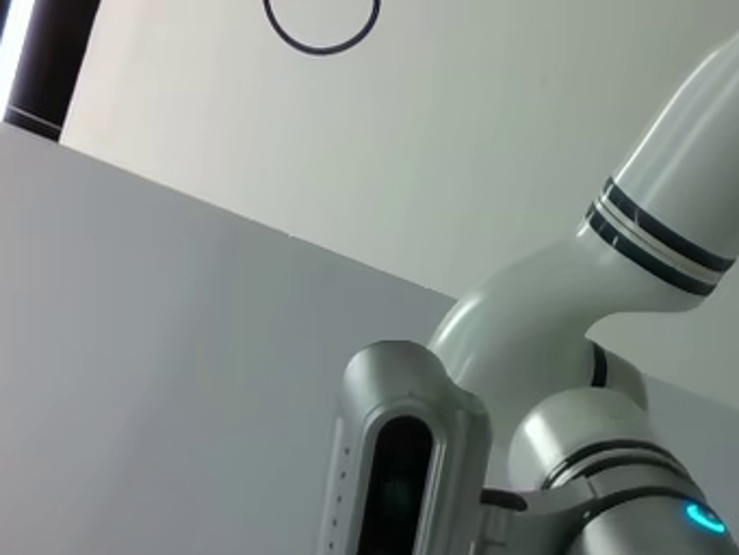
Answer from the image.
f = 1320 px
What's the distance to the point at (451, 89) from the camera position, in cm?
203.5 cm
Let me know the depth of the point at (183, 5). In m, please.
2.183 m
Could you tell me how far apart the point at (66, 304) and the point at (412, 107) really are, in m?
1.199 m
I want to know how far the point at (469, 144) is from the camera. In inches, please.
79.5 in
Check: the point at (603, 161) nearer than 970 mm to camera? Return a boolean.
false
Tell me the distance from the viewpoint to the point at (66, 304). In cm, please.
91.7 cm
